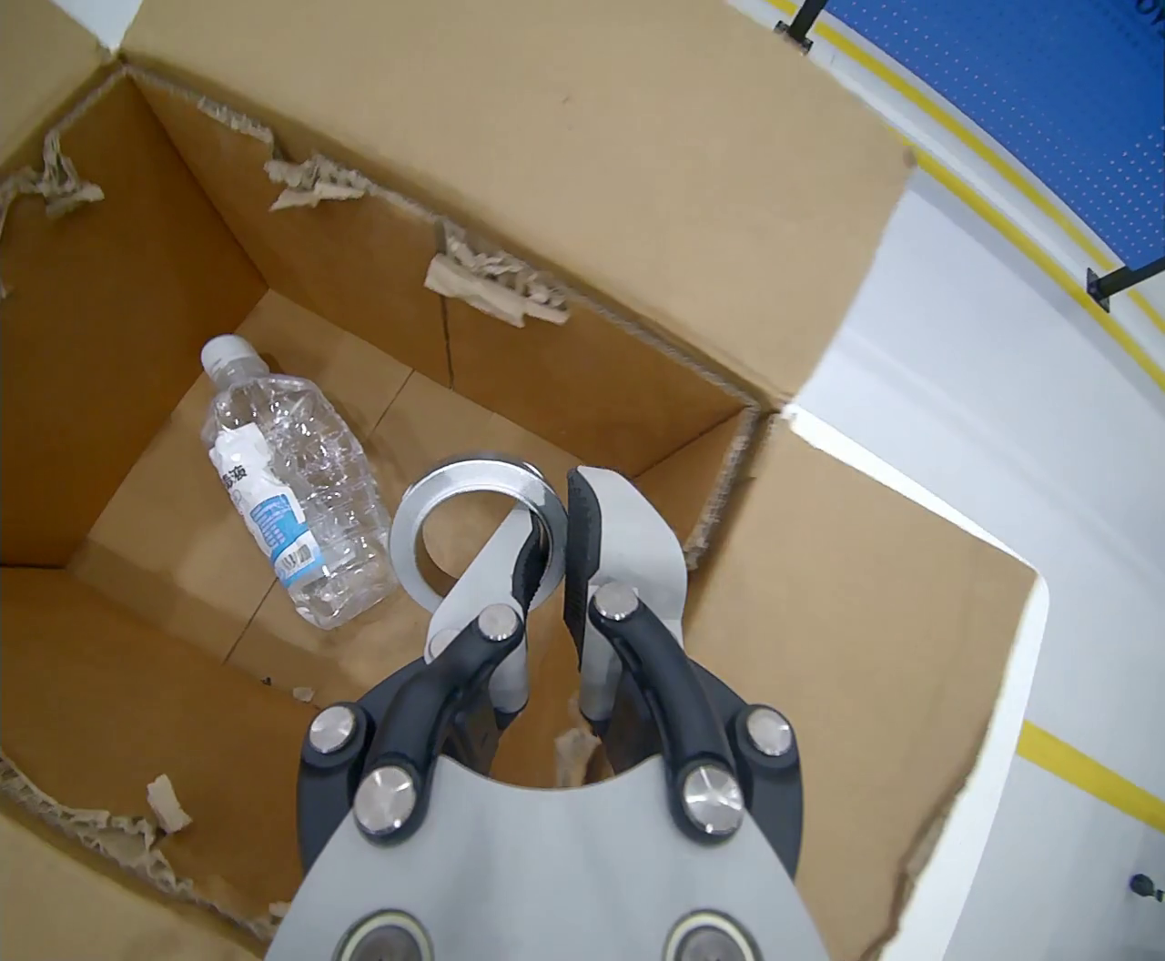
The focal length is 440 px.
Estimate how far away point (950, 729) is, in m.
0.155
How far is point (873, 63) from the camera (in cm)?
133.5
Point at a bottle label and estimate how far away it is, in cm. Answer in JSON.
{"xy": [273, 515], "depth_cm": 22.7}
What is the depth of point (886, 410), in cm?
112.9
